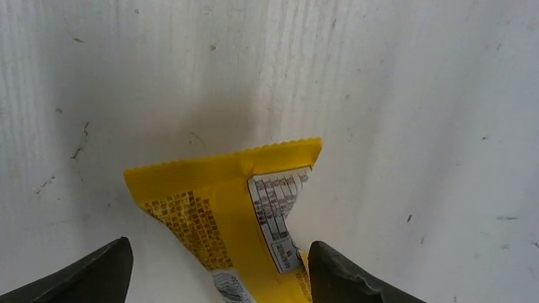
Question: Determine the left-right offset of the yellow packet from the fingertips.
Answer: Right 0.3 cm.

